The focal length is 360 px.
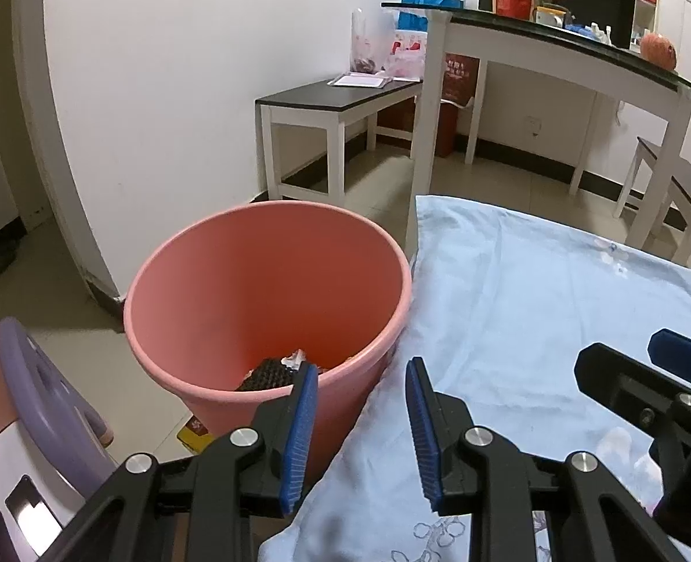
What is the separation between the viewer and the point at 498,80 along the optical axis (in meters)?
1.538

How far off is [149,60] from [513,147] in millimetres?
1782

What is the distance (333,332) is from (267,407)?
0.939 ft

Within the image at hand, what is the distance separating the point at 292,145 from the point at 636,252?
1.230 meters

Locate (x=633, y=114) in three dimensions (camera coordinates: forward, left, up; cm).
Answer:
(124.4, -148.0, 86.6)

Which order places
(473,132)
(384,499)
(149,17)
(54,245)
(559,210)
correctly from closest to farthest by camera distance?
(384,499), (149,17), (54,245), (559,210), (473,132)

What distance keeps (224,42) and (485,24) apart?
685mm

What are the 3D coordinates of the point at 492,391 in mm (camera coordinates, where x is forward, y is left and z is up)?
(224, -101, -77)

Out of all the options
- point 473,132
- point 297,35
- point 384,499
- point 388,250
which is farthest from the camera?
point 473,132

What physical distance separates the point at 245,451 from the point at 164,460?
72.8 centimetres

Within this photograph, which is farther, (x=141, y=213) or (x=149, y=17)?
(x=141, y=213)

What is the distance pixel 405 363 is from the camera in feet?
0.777

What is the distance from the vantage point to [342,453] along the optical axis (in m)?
0.204

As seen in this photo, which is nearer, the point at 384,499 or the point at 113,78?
the point at 384,499

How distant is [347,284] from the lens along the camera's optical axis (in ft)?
1.128

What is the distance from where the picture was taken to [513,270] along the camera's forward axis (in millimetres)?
320

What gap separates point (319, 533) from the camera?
0.154 metres

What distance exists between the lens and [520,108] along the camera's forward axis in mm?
1576

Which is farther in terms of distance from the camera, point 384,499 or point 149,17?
point 149,17

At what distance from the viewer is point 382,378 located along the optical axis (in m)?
0.239

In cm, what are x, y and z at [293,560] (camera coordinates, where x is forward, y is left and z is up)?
(14.3, 2.9, -14.6)

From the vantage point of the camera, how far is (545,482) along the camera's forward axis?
6.1cm

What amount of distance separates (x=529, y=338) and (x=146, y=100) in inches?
34.79
